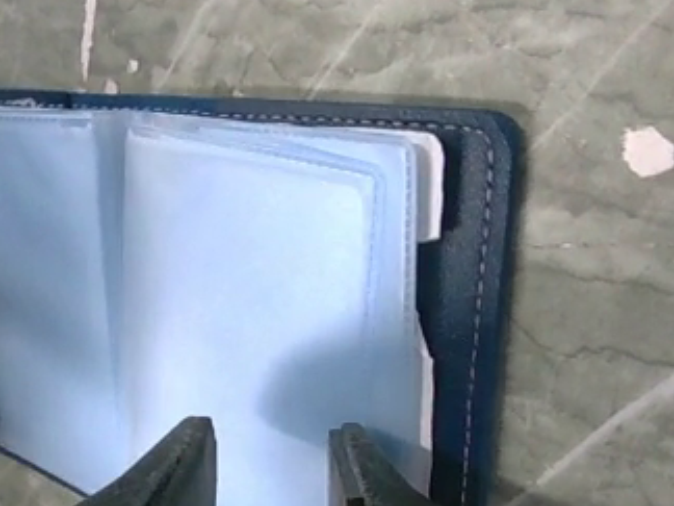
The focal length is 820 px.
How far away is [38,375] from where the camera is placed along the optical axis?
19.6 centimetres

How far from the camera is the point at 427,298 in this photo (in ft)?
0.454

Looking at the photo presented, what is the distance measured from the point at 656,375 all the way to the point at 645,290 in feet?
0.043

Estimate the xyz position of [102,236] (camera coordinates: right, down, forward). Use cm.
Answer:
(-4.9, -0.3, 17.1)

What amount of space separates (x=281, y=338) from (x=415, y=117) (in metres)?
0.046

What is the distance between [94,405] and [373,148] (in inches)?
3.79

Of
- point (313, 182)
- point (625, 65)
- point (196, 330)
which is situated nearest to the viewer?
point (625, 65)

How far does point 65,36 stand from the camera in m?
0.183

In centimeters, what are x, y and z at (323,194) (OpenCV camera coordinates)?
(-0.2, -1.0, 14.0)

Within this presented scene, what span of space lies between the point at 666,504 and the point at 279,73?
98 millimetres

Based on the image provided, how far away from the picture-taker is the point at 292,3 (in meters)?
0.148

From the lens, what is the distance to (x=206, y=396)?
165 millimetres

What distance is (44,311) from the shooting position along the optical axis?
0.615 ft

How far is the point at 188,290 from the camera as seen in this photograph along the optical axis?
0.162 m

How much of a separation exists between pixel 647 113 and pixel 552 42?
0.057ft

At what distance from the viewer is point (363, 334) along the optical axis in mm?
141

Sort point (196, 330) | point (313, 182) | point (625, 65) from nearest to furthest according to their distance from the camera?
point (625, 65), point (313, 182), point (196, 330)

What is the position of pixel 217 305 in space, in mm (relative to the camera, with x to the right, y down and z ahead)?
(-23, 10, 158)

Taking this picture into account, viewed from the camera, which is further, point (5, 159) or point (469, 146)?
point (5, 159)

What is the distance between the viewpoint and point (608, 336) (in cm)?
12.7

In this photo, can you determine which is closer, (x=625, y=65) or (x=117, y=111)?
(x=625, y=65)

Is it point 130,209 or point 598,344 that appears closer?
point 598,344
